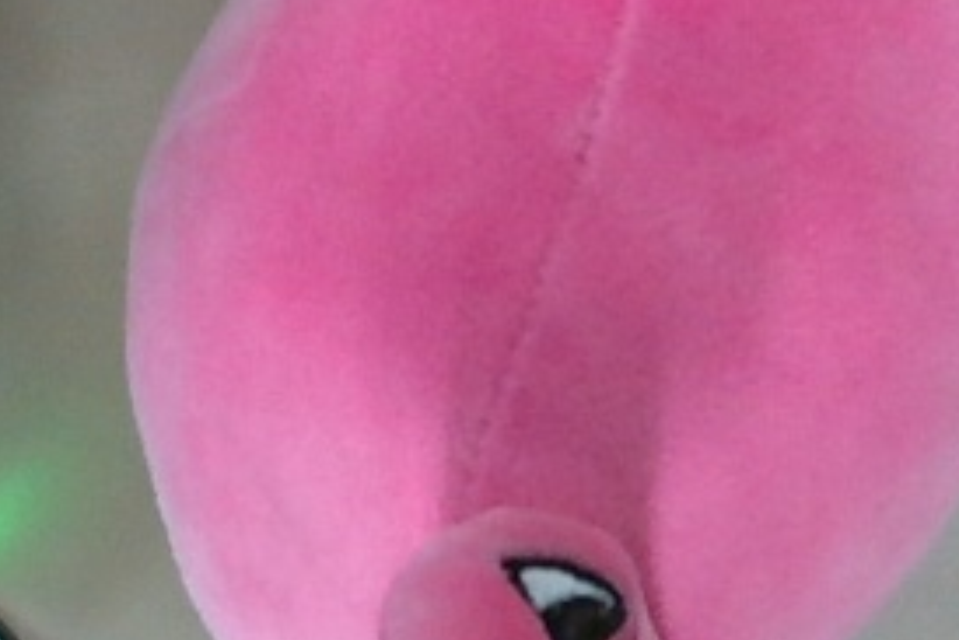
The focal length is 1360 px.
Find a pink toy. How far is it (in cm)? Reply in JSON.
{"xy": [596, 222], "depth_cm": 15.9}
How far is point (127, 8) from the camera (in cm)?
57.2
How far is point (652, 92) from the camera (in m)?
0.164
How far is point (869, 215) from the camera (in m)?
0.169
